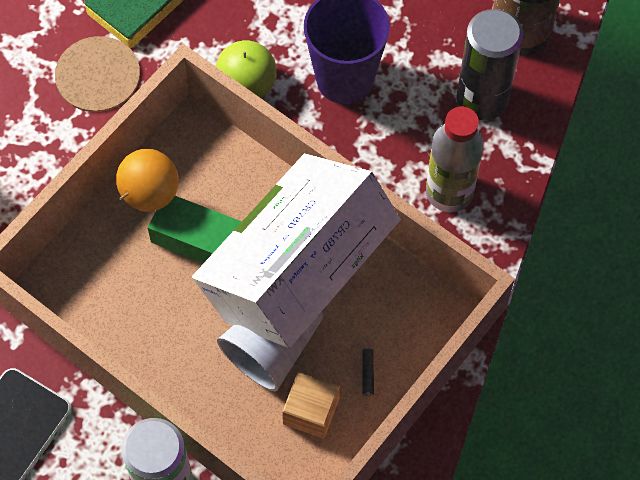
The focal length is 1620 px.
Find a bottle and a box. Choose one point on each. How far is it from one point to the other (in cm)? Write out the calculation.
Bottle: at (455, 161), depth ≈ 149.5 cm
Box: at (297, 248), depth ≈ 142.1 cm
Difference across the image ≈ 16.6 cm
Depth difference = 149.5 - 142.1 = 7.4 cm
Straight-line distance = sqrt(difference across the image^2 + depth difference^2) = sqrt(16.6^2 + 7.4^2) = 18.2 cm
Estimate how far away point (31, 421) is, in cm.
149.7
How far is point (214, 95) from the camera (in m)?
1.600
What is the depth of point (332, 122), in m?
1.632
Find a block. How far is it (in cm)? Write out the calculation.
Position in the image: (311, 405)
Edge pixels: (288, 397), (333, 413)
Size in the image = sqrt((333 - 288)^2 + (413 - 397)^2) = 48 px
Real size ≈ 4.4 cm
Depth = focal length * real size / size in the image = 1620 * 4.4 / 48 = 148.5 cm
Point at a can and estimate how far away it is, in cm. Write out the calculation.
Position in the image: (489, 63)
Edge pixels: (462, 60), (515, 69)
Size in the image = sqrt((515 - 462)^2 + (69 - 60)^2) = 54 px
Real size ≈ 5.2 cm
Depth = focal length * real size / size in the image = 1620 * 5.2 / 54 = 156.0 cm
